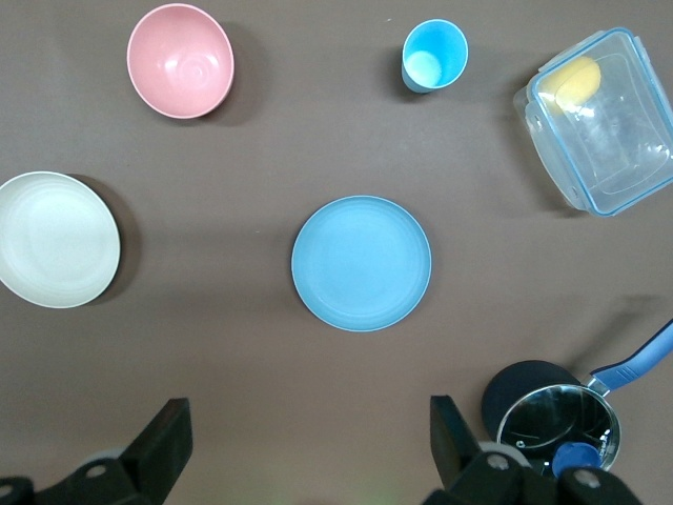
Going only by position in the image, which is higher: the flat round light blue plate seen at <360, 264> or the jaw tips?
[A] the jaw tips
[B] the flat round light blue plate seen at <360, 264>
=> [B] the flat round light blue plate seen at <360, 264>
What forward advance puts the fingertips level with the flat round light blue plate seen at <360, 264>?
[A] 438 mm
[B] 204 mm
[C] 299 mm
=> [A] 438 mm
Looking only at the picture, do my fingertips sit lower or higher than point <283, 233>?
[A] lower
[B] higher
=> [A] lower
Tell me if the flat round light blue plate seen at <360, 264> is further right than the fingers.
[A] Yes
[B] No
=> [A] Yes
